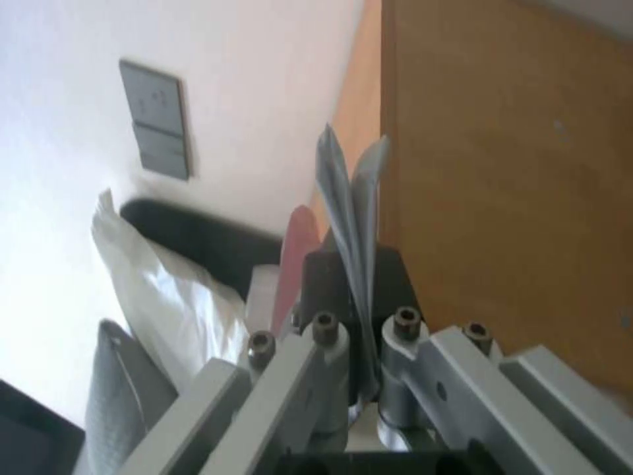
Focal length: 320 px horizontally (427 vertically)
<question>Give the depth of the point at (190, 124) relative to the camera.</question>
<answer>21.1 inches</answer>
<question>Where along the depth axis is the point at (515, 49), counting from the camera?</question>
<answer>11.9 inches</answer>
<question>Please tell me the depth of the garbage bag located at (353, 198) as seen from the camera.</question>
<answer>4.7 inches</answer>
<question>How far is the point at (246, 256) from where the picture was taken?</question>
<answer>29.0 inches</answer>
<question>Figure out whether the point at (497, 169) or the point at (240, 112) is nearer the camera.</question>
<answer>the point at (497, 169)</answer>
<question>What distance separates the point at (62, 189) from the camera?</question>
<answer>26.5 inches</answer>
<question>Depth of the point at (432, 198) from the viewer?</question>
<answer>7.8 inches</answer>
